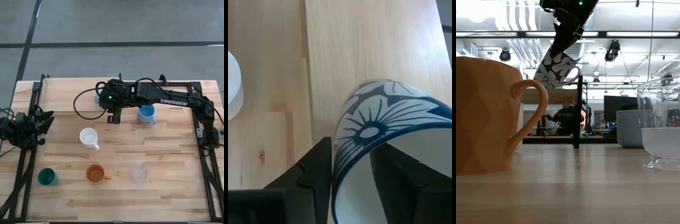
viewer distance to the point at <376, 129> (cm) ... 8.6
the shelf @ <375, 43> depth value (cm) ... 23.4
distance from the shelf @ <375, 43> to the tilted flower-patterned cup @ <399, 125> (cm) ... 17.5
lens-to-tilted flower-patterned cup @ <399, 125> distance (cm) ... 8.2
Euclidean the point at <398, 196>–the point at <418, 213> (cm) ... 1.3
